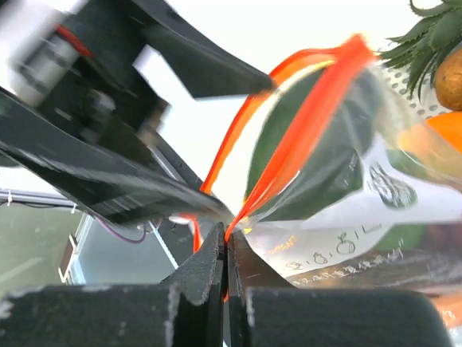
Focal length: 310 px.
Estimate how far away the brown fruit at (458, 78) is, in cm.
25.8
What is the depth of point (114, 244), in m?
0.818
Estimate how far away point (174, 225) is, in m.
0.630
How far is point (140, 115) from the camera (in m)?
0.228
